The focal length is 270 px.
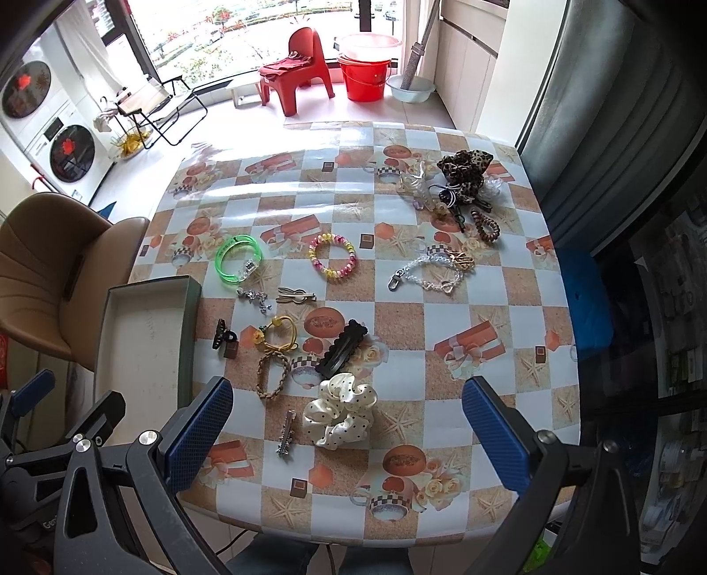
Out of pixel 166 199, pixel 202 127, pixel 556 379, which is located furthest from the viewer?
pixel 202 127

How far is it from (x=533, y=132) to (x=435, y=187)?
0.958 feet

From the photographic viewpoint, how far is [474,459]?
0.909 ft

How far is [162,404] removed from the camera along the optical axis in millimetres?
316

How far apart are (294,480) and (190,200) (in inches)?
20.65

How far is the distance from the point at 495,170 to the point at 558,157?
15.1 centimetres

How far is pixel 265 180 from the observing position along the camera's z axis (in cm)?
45.4

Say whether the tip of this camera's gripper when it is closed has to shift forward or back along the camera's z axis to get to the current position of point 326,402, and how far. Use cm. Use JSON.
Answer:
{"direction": "forward", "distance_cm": 16.8}

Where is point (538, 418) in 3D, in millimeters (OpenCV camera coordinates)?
(267, 161, 284)

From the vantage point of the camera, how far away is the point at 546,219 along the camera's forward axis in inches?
20.40

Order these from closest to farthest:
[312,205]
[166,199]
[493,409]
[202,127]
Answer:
[493,409], [312,205], [166,199], [202,127]

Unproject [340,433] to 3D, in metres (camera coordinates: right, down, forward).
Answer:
(-0.007, 0.142, 0.271)

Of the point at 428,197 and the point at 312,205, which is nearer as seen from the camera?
the point at 428,197

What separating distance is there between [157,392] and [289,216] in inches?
13.85

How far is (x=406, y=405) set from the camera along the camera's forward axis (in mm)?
311

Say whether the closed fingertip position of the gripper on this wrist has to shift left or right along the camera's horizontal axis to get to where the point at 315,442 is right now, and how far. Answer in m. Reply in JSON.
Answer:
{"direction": "left", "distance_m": 0.039}

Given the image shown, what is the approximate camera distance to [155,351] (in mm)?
346

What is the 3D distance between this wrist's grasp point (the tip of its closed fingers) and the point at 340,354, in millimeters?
206

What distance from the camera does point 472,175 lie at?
1.291 feet

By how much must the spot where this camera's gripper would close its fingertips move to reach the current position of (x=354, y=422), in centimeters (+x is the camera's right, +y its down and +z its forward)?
(0.7, 9.2, 14.2)

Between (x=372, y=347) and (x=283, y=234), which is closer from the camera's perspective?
(x=372, y=347)

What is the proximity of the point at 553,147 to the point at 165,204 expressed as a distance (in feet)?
2.668

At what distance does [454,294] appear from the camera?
0.358 meters

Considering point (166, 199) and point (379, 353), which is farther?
point (166, 199)

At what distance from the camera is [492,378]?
314mm

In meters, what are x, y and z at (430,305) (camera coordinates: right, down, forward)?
(0.113, 0.004, 0.355)

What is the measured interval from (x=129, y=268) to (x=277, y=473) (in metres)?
0.674
